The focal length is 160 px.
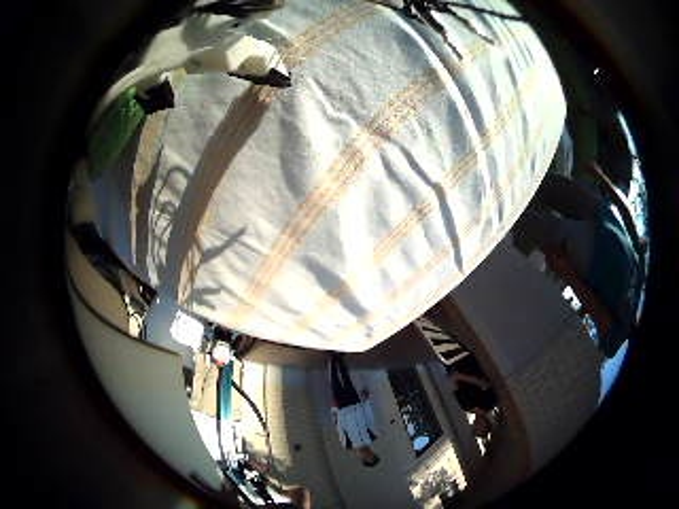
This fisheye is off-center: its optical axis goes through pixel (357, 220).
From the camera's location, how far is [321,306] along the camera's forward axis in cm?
14.4

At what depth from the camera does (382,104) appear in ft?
0.23

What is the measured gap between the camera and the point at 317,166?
0.266ft

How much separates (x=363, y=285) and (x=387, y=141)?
0.382 feet

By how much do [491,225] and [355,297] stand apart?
174 mm

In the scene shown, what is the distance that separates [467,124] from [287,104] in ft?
0.39

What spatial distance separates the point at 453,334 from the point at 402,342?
120.1 centimetres

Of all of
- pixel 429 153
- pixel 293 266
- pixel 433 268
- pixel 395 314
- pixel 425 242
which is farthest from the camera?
pixel 395 314

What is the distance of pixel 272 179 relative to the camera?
0.257 ft

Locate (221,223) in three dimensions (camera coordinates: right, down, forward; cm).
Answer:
(-8.4, -0.6, 8.2)

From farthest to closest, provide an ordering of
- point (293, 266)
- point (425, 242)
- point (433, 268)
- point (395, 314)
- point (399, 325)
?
point (399, 325), point (395, 314), point (433, 268), point (425, 242), point (293, 266)

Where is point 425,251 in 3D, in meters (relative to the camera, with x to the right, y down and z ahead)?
(0.064, 0.016, 0.139)

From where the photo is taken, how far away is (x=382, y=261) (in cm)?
13.2

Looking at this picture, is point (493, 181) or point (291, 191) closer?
point (291, 191)

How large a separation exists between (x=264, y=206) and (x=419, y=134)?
0.10 m

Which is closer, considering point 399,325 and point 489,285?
point 399,325

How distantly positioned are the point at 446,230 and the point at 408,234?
41 millimetres

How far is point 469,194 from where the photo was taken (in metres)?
0.12

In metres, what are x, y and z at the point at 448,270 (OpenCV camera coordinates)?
(0.110, 0.043, 0.169)

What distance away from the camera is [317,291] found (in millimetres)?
131

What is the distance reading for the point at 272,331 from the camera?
153 millimetres

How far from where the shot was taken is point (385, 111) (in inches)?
2.87
